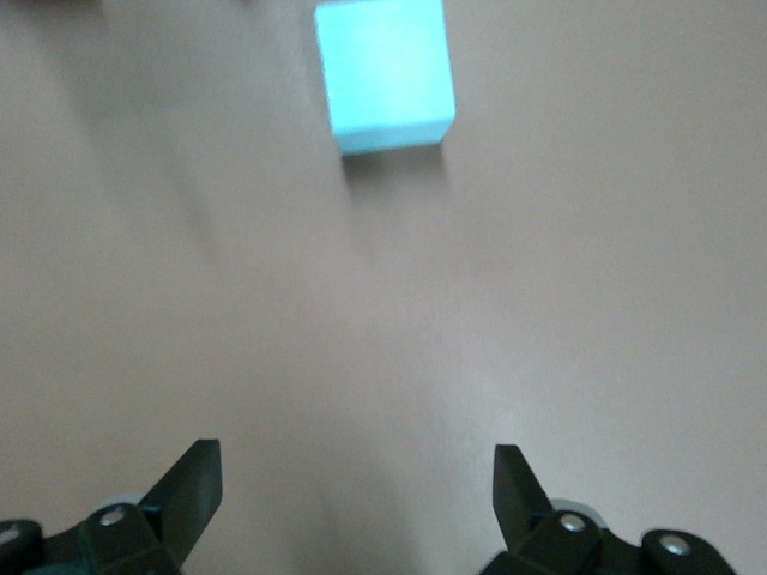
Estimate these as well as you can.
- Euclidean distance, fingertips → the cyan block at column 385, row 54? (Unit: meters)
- ~0.19 m
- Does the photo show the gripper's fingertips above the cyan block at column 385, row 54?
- no
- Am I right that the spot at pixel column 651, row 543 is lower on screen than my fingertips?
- yes
